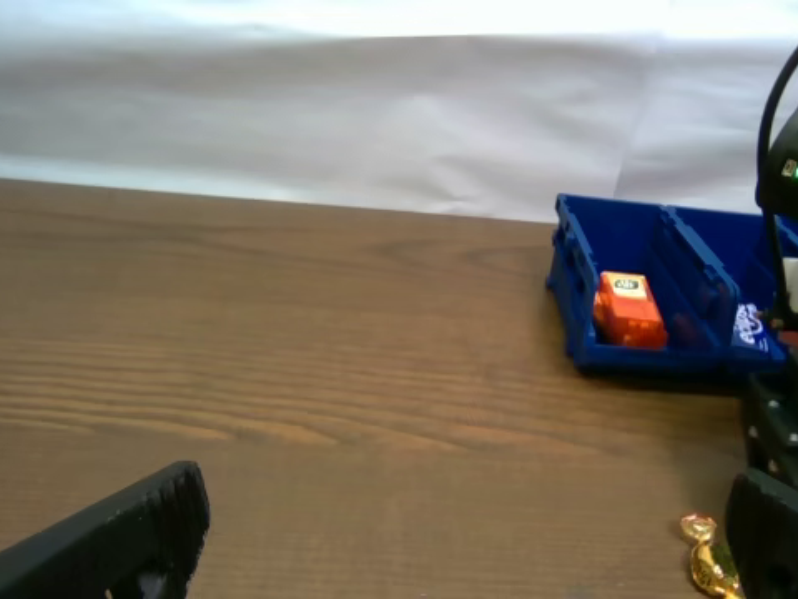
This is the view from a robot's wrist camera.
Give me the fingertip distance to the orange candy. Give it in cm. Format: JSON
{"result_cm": 32.2}
